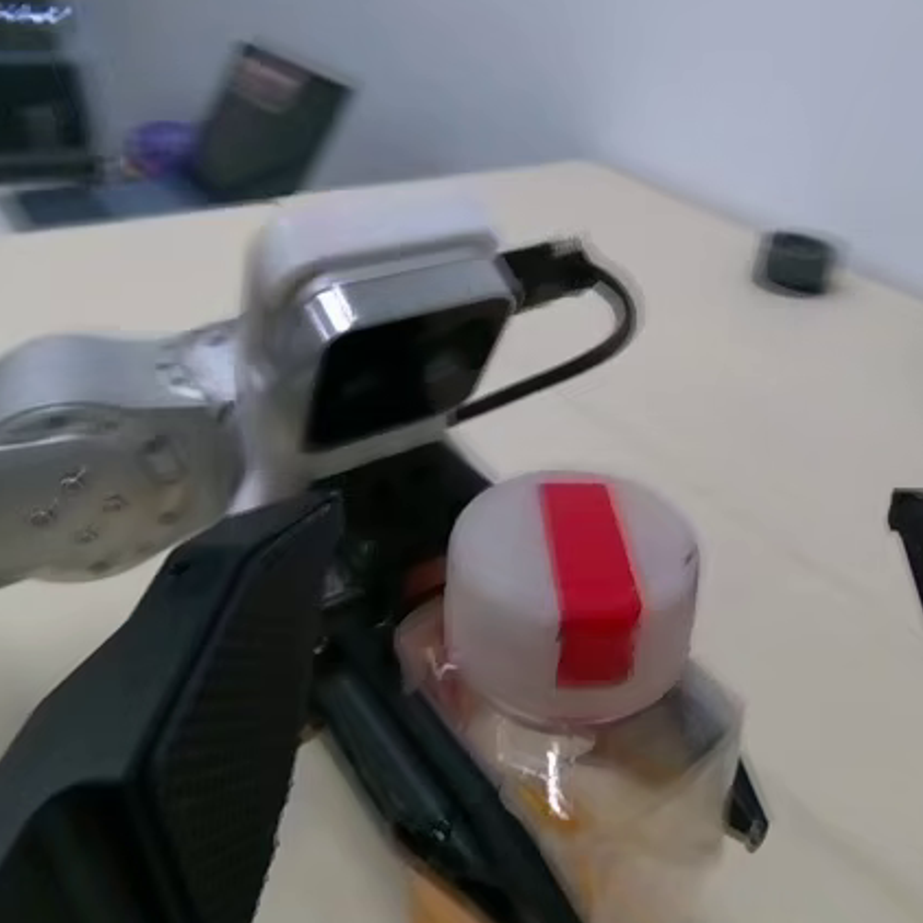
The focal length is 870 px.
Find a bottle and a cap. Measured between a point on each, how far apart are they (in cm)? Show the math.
Bottle: at (552, 648), depth ≈ 12.1 cm
Cap: at (571, 565), depth ≈ 12.5 cm
Difference across the image ≈ 1.1 cm
Depth difference = 12.5 - 12.1 = 0.4 cm
Total distance = √(difference across the image² + depth difference²) = √(1.1² + 0.4²) = 1.2 cm
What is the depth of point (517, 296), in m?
0.180
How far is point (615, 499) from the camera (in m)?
0.139
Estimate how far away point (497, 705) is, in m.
0.133
